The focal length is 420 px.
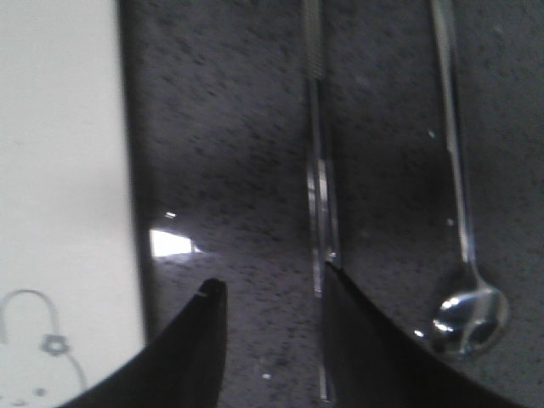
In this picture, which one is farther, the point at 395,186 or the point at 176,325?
the point at 395,186

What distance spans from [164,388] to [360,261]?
0.14 m

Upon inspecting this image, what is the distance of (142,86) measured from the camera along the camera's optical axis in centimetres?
17.2

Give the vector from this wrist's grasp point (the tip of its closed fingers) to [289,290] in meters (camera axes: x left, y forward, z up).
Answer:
(-0.006, 0.074, -0.012)

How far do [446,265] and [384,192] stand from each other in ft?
0.15

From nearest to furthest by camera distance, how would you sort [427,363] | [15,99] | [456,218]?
[427,363]
[15,99]
[456,218]

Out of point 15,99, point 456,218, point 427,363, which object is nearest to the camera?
point 427,363

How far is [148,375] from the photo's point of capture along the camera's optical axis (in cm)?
7.1

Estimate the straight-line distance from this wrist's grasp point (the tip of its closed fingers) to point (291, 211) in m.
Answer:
0.07

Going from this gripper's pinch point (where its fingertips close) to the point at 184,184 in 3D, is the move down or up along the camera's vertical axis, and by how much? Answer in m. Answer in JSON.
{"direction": "up", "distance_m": 0.036}

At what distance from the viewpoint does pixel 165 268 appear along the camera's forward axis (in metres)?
0.18

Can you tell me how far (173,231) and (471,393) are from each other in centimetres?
14.0

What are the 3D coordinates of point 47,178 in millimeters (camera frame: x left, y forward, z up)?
(91, 173, 7)

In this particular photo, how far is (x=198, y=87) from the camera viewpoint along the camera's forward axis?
17.4cm

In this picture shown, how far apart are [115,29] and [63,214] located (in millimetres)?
78

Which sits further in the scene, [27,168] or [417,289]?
[417,289]

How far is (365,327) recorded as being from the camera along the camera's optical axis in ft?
0.28

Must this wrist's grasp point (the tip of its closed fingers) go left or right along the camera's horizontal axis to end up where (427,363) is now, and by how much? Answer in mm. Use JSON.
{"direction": "right", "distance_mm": 24}

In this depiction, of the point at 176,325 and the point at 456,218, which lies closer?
the point at 176,325

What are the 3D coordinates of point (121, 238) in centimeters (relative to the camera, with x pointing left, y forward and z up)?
(6.3, 17.8, -1.9)

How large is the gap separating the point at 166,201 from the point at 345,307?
108mm

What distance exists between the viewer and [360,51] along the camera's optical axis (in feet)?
0.58

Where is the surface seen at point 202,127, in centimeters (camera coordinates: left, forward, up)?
(2.8, 17.7, 2.8)

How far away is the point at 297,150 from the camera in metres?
0.18

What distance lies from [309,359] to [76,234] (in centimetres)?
11.9

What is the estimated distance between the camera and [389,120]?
7.19 inches

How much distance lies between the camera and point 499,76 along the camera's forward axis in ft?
0.60
